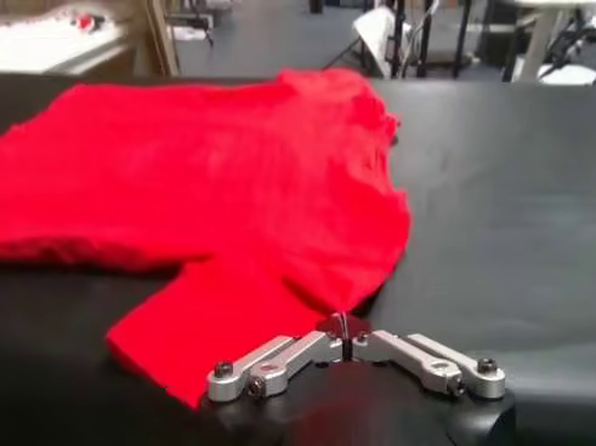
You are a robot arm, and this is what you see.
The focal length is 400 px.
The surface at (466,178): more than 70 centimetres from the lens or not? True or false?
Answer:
false
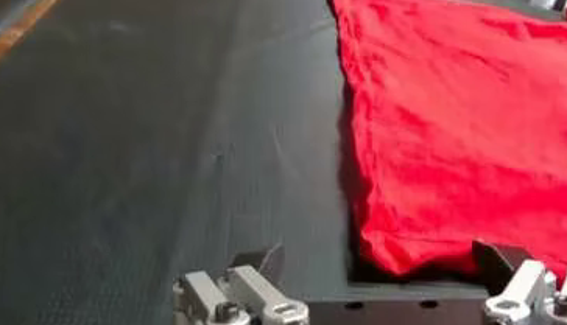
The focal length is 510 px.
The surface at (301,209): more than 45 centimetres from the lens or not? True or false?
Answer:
false
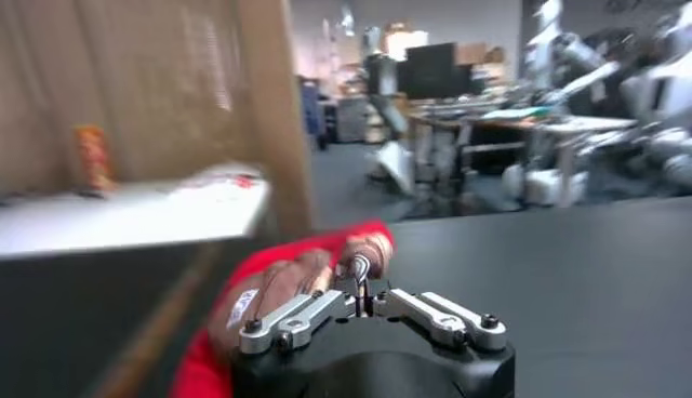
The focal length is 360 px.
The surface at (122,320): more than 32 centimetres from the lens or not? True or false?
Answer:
true
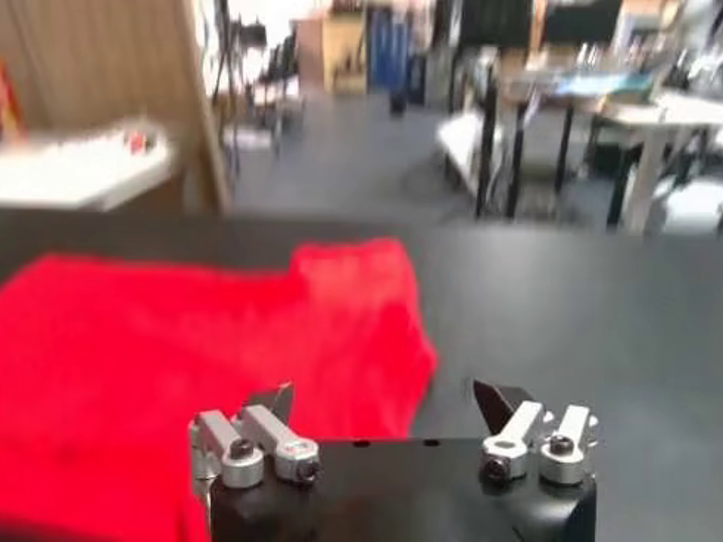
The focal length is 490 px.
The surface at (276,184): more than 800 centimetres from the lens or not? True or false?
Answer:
false
